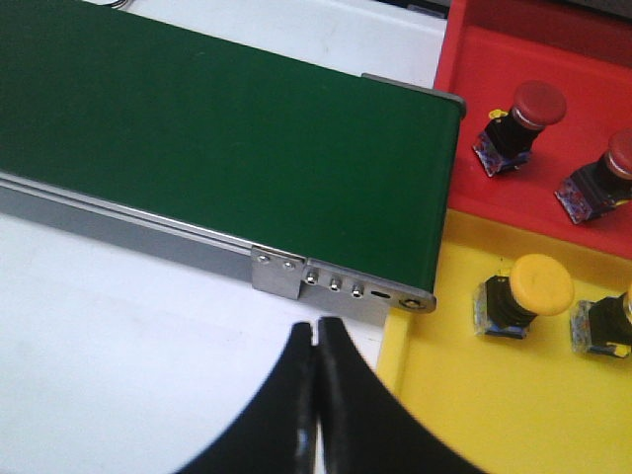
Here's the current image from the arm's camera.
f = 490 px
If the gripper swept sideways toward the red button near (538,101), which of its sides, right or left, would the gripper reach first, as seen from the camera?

left

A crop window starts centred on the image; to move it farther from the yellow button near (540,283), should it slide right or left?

left

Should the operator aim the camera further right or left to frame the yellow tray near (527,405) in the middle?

right

